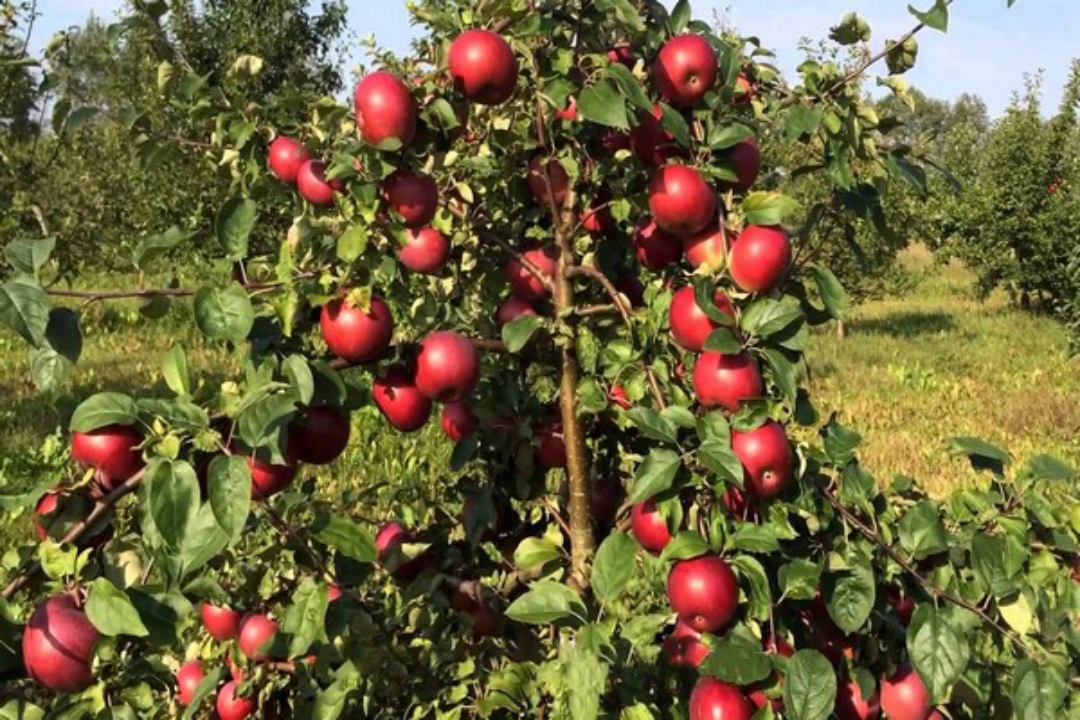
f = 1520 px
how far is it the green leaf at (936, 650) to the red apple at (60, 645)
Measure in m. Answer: 0.69 meters
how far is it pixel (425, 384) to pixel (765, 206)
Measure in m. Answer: 0.34 meters
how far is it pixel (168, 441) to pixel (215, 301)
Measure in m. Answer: 0.13 meters
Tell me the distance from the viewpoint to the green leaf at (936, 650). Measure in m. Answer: 1.24 meters
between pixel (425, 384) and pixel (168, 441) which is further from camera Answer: pixel (425, 384)
